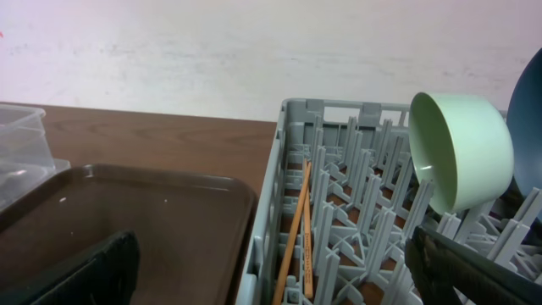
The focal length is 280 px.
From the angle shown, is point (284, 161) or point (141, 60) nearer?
point (284, 161)

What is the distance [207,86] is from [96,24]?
26.1 cm

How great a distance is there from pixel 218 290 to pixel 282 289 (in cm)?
6.1

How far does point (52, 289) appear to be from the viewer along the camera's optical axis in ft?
0.202

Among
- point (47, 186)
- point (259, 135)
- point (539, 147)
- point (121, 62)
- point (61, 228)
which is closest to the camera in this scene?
point (539, 147)

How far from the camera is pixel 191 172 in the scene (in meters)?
0.414

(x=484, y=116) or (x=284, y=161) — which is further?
(x=284, y=161)

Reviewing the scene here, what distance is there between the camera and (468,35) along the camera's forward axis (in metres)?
0.490

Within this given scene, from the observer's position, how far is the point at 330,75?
0.554 m

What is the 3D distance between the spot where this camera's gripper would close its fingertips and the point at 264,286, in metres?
0.137

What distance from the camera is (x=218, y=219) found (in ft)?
1.134

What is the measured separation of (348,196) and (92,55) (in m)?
0.618

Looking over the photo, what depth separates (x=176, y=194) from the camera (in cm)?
38.6

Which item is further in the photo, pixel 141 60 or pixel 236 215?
pixel 141 60

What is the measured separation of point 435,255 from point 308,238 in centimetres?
23.3

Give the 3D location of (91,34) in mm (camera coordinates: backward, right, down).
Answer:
(-585, -382, -252)

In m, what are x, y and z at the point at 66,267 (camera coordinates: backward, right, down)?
(-0.070, -0.052, 0.030)

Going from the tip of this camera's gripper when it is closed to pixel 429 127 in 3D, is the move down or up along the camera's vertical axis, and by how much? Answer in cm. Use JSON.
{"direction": "up", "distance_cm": 5.9}

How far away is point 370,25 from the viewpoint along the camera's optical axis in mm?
503

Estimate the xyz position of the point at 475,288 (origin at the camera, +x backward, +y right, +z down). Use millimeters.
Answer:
(-63, 48, 32)

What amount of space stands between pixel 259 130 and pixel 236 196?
220 millimetres

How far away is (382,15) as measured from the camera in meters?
0.492

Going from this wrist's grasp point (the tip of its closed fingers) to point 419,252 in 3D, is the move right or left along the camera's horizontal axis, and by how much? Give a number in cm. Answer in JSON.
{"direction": "right", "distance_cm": 4.6}

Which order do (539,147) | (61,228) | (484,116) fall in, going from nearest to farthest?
1. (484,116)
2. (539,147)
3. (61,228)

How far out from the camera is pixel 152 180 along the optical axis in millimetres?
410

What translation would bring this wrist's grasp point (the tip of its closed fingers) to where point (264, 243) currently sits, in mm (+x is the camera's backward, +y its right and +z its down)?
(-111, -3, 34)

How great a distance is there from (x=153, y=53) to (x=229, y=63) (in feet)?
0.546
